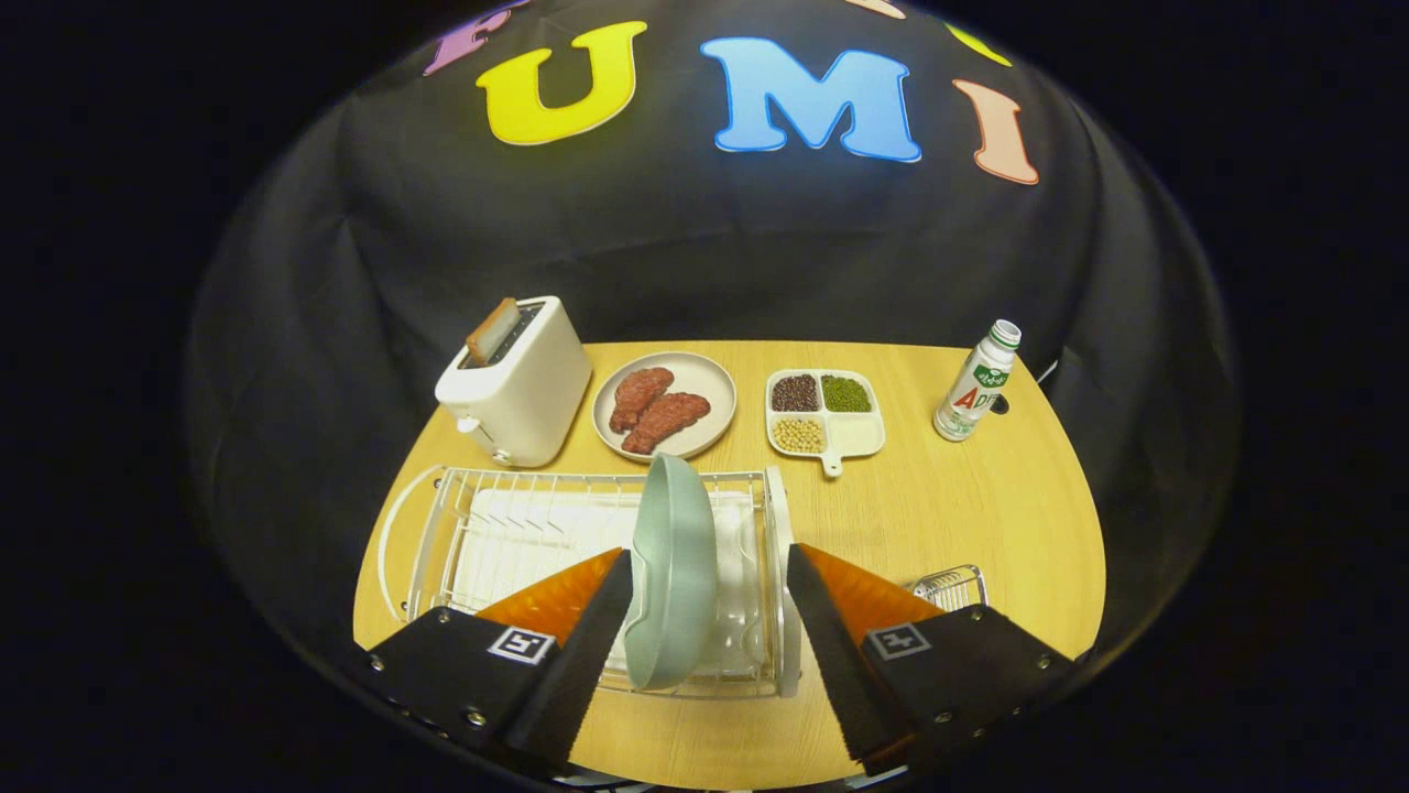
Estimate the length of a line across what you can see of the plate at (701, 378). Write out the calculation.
True size ≈ 20.2 cm
Edge pixels: (592, 412), (736, 400)
Apparent size = √((736 - 592)² + (412 - 400)²) = 144 px
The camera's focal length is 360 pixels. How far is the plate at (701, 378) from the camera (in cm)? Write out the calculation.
Distance = focal length × true size / apparent size = 360 × 20.2 / 144 = 50.5 cm
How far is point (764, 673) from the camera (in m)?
0.241
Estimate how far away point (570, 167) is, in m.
0.408
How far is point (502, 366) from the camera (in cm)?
35.6
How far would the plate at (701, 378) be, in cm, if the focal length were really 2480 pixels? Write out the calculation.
Distance = focal length × true size / apparent size = 2480 × 20.2 / 144 = 347.9 cm
